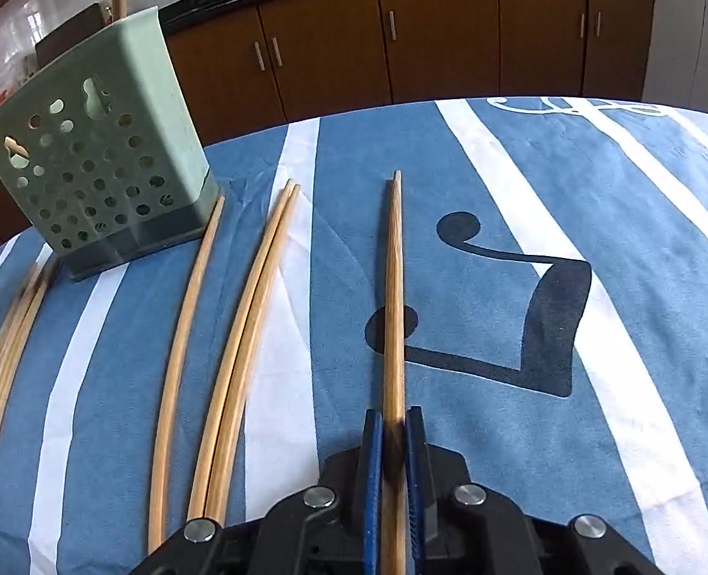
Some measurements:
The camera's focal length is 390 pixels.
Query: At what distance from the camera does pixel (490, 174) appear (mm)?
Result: Around 225 mm.
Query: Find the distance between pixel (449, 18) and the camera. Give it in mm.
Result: Around 1062 mm.
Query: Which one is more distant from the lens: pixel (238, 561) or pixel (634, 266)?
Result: Pixel (634, 266).
